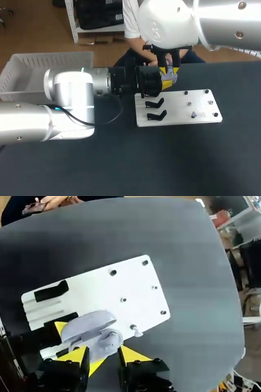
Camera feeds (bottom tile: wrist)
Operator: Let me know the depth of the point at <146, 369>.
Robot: 8.3cm.
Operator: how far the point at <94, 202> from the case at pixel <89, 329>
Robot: 34.9cm.
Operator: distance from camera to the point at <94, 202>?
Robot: 32.6cm.
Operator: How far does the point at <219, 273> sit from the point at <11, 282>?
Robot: 60.2cm.
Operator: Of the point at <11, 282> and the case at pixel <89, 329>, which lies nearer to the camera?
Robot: The case at pixel <89, 329>.
